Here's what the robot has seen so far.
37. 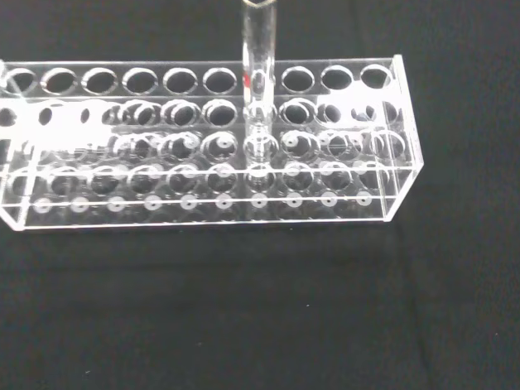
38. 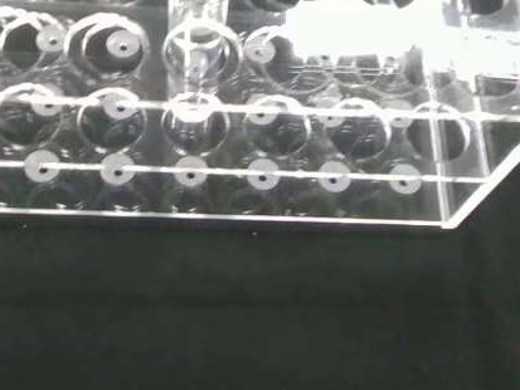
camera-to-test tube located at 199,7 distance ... 0.200 meters
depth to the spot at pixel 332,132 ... 0.228 meters
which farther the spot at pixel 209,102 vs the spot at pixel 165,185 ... The spot at pixel 165,185
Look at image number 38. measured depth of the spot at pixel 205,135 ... 0.222 meters
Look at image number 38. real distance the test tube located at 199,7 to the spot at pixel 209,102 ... 0.025 meters
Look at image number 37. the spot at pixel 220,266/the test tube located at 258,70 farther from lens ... The spot at pixel 220,266
